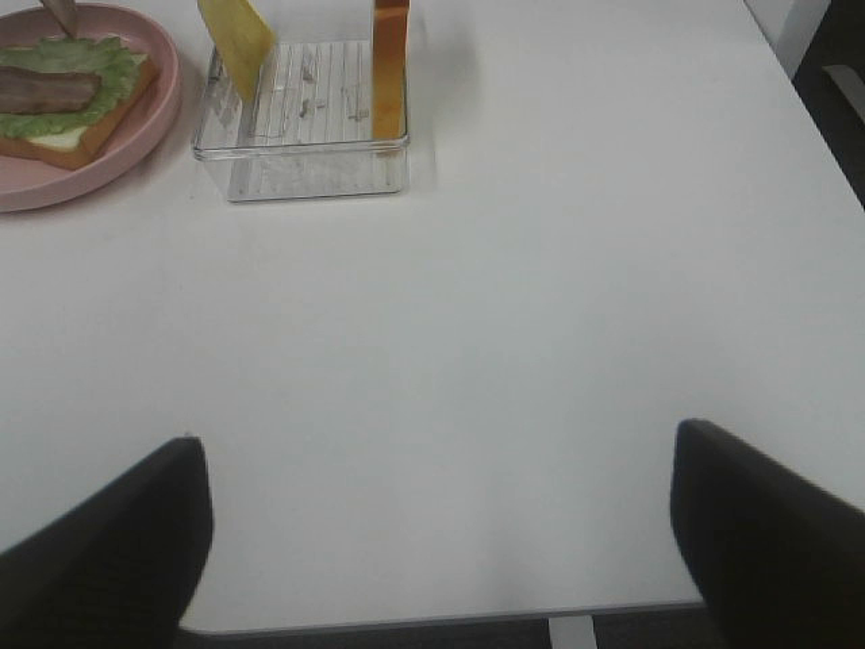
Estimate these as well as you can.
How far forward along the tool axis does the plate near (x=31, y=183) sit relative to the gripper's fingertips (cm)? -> 35.3 cm
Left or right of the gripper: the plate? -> Left
